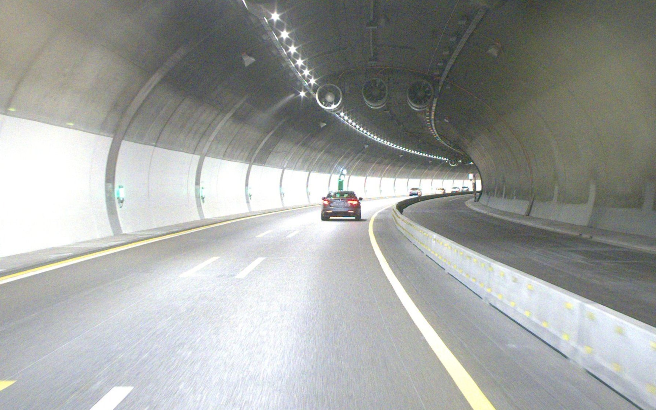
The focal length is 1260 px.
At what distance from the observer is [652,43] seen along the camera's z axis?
33.2m

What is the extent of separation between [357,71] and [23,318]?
191 ft

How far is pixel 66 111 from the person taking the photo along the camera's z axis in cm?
3071

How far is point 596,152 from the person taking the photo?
50631 mm

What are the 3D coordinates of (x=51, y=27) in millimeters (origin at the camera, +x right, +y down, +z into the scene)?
(-5586, -3557, 25479)

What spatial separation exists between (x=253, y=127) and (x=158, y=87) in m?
27.8

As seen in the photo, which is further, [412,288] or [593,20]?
[593,20]

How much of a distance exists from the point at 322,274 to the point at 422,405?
12.8 metres

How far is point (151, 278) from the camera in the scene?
67.3 ft

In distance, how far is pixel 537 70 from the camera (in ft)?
165

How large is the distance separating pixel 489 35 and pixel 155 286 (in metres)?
32.2

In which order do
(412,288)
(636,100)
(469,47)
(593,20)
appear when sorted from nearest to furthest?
(412,288), (593,20), (636,100), (469,47)

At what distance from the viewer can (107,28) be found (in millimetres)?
29321

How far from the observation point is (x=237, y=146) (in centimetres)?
6701

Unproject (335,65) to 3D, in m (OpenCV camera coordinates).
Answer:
(0.36, -7.17, 65.36)

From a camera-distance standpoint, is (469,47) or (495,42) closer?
(495,42)

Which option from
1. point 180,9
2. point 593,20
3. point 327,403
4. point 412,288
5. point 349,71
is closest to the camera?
point 327,403

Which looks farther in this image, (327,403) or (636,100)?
(636,100)

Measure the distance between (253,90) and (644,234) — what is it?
23.8 m

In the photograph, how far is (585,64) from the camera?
42392 millimetres

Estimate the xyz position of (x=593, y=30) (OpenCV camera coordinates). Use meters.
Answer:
(7.79, -5.11, 37.12)

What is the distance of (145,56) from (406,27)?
66.9 feet

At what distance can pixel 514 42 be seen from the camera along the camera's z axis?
4779 centimetres
